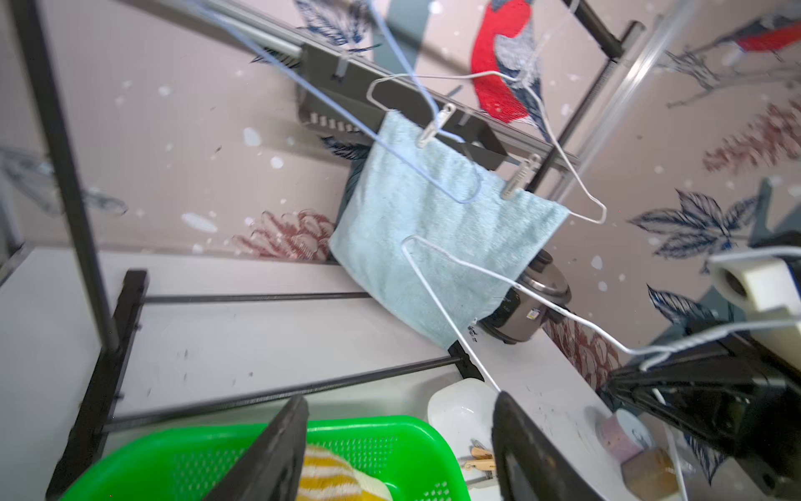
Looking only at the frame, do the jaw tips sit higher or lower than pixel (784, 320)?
lower

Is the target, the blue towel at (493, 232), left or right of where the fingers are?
right

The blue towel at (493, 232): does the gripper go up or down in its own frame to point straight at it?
down

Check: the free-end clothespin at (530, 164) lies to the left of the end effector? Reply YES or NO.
NO

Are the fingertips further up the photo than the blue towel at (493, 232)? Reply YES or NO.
NO

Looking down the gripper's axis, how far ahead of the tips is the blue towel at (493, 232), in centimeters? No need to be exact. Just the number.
36

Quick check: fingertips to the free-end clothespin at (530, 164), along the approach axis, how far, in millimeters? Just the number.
334

